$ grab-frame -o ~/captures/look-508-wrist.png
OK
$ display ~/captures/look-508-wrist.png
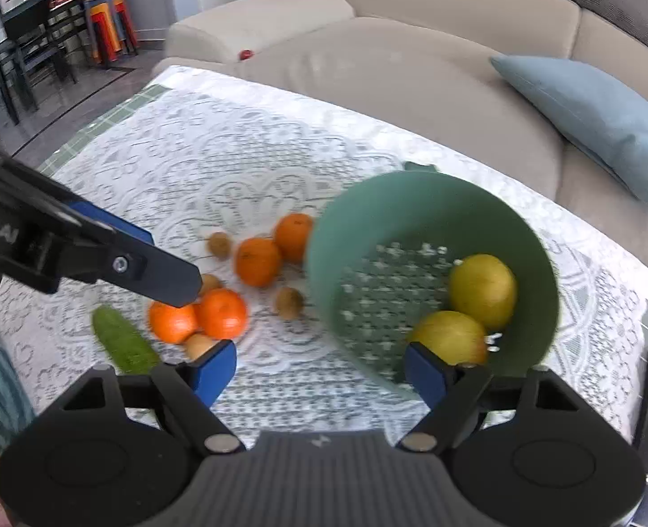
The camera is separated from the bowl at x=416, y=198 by 29.7 cm.
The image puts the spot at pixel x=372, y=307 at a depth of 29.7 cm.
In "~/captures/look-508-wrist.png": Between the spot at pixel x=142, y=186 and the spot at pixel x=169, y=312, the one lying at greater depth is the spot at pixel x=142, y=186.
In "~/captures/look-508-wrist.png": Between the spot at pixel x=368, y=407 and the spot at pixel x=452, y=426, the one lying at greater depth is the spot at pixel x=368, y=407.
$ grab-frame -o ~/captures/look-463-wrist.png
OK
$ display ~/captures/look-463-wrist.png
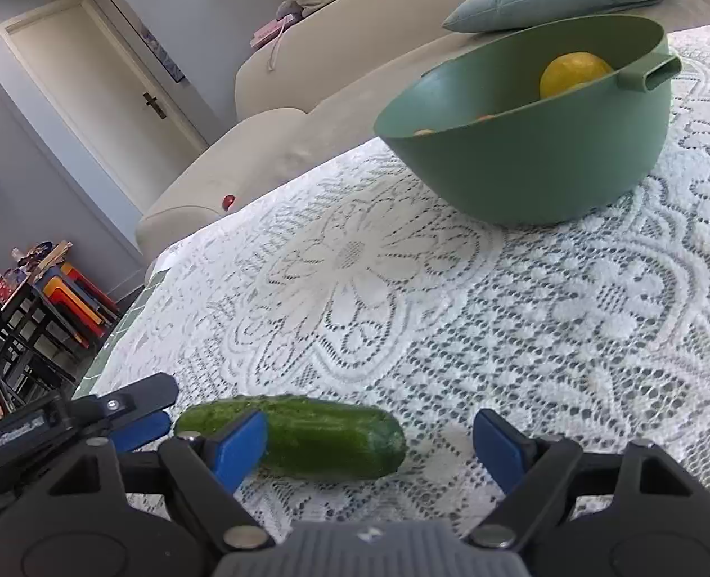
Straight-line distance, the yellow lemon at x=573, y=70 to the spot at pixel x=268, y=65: 126.7 cm.
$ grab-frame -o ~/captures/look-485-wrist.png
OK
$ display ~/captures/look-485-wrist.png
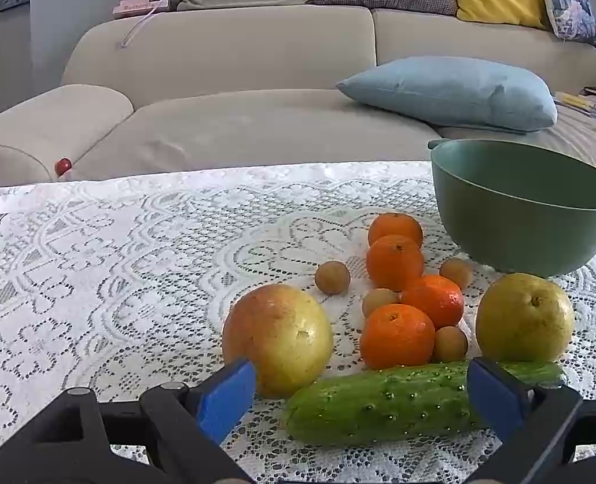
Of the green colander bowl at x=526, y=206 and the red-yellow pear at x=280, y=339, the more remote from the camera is the green colander bowl.
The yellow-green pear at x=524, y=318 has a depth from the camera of 21.5 cm.
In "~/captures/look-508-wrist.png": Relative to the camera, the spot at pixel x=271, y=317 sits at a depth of 29.4 cm.
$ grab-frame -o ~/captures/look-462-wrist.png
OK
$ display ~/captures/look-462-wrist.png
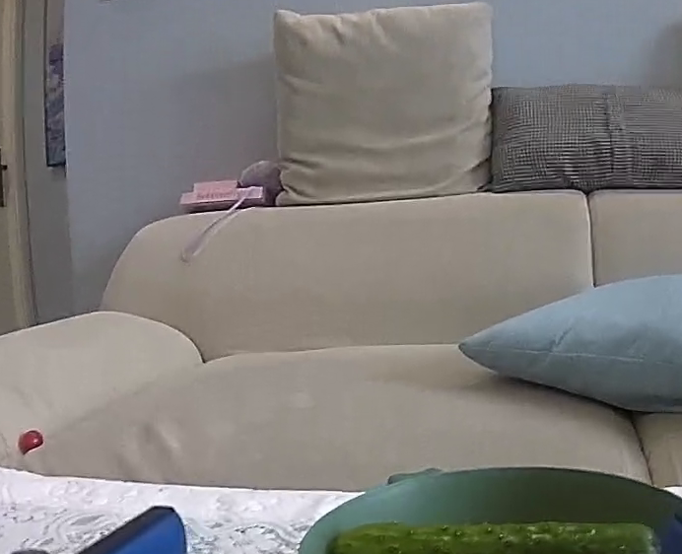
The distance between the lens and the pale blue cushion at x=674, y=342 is 72.2 cm.
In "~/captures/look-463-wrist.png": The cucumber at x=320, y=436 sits 15.9 cm from the camera.
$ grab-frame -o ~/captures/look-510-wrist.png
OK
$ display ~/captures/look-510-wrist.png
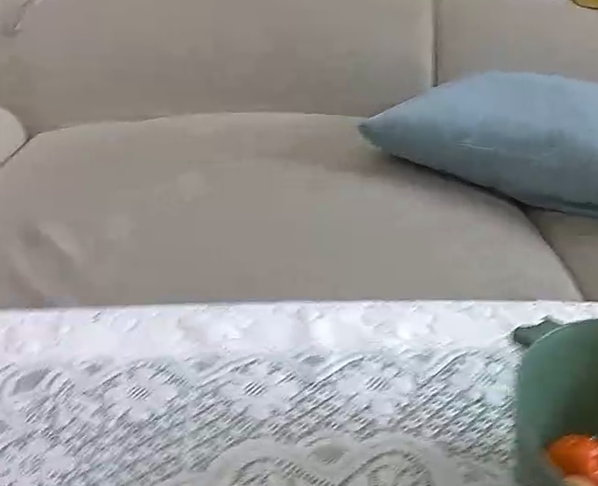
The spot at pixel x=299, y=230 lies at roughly 63.8 cm from the camera.
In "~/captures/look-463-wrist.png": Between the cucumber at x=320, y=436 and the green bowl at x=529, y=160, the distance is 14.9 cm.
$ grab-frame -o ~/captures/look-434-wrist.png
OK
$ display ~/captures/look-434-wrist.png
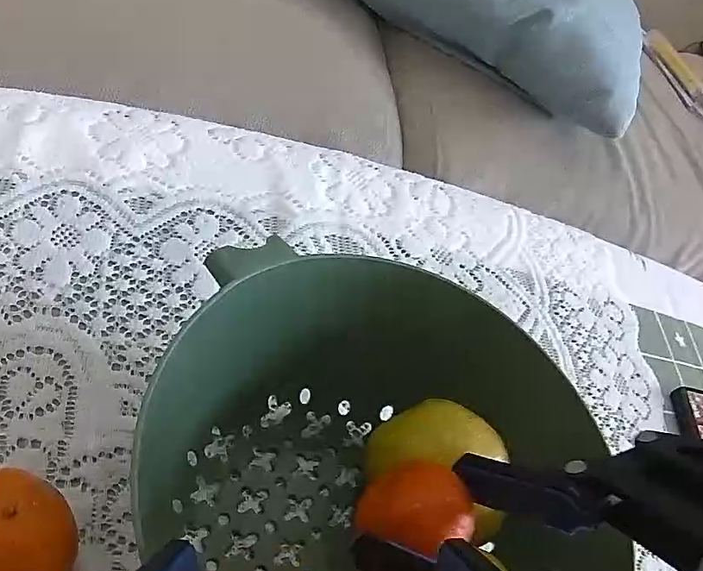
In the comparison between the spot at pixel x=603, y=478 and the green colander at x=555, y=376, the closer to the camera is the spot at pixel x=603, y=478.
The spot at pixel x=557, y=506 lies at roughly 18.8 cm from the camera.
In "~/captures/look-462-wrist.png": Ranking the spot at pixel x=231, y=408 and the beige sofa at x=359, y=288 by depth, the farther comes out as the beige sofa at x=359, y=288.
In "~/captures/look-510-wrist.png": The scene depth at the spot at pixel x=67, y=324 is 48.5 cm.
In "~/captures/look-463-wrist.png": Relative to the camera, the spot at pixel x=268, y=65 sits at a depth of 125.1 cm.
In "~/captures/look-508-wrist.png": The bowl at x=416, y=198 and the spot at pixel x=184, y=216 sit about 25.7 cm from each other.
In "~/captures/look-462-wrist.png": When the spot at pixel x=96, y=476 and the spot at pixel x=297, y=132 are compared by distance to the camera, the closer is the spot at pixel x=96, y=476.
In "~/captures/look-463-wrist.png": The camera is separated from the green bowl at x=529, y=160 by 17.4 cm.
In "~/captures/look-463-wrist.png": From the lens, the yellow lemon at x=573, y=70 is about 22.2 cm away.
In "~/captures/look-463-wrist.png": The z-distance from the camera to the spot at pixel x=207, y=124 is 281.6 cm.
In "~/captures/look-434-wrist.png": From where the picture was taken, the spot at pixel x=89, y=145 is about 34.1 cm away.
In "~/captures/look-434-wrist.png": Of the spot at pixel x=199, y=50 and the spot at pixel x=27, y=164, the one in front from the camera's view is the spot at pixel x=27, y=164.
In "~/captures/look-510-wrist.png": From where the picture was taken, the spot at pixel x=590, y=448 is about 29.6 cm away.
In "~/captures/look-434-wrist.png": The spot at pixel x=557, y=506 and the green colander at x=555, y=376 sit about 8.8 cm from each other.
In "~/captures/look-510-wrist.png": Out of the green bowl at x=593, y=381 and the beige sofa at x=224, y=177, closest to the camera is the green bowl.
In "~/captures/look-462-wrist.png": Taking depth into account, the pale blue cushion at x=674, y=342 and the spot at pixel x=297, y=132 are 98.0 cm apart.
